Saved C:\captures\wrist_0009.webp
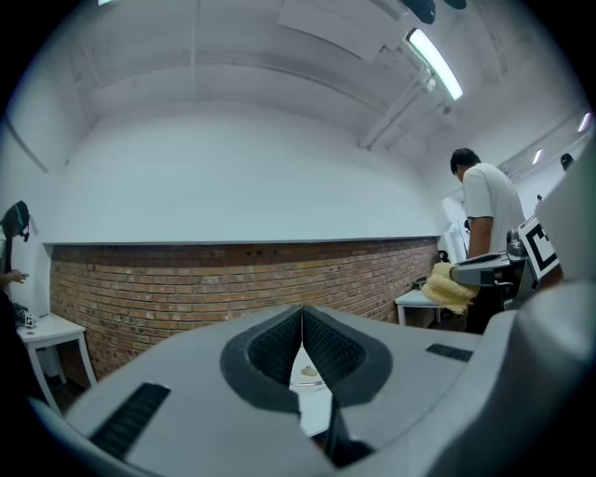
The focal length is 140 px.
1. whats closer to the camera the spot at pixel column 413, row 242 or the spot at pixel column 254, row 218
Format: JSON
{"value": "spot at pixel column 254, row 218"}
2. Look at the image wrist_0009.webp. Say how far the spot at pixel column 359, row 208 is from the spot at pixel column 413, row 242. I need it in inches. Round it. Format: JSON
{"value_in": 50}
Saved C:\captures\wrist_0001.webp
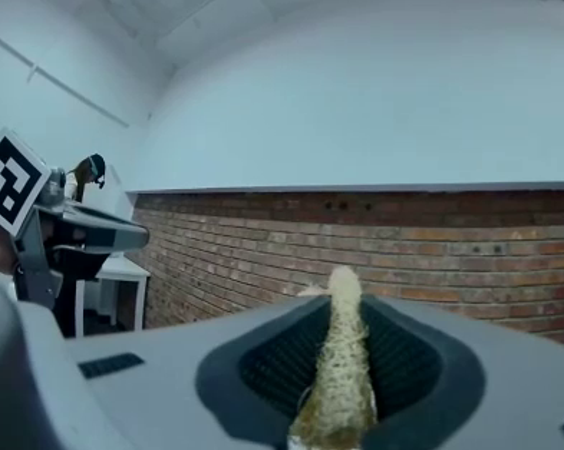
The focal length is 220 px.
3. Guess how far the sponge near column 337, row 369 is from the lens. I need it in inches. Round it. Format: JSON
{"value_in": 4}
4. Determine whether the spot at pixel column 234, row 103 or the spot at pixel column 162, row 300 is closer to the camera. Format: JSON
{"value": "spot at pixel column 234, row 103"}
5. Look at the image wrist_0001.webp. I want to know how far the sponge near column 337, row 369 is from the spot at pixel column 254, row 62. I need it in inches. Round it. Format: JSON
{"value_in": 73}
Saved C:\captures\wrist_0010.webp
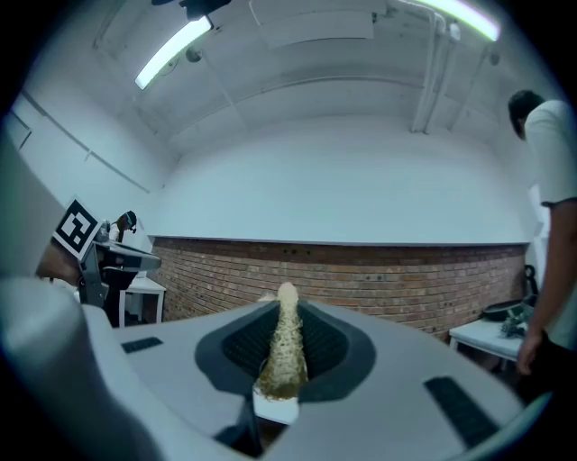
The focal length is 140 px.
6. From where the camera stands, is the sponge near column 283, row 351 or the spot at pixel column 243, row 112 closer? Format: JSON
{"value": "sponge near column 283, row 351"}
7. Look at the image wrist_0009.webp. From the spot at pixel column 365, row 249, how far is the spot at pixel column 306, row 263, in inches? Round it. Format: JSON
{"value_in": 26}
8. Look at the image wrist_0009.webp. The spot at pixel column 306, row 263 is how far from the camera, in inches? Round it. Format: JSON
{"value_in": 42}
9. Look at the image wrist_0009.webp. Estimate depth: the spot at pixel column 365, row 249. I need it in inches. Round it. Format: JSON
{"value_in": 53}
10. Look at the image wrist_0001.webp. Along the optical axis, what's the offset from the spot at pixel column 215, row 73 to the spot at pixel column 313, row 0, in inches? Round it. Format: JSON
{"value_in": -20}
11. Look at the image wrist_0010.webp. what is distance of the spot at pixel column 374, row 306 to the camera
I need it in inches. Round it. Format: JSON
{"value_in": 31}
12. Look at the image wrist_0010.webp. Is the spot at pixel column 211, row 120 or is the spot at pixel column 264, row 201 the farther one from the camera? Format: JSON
{"value": "spot at pixel column 211, row 120"}
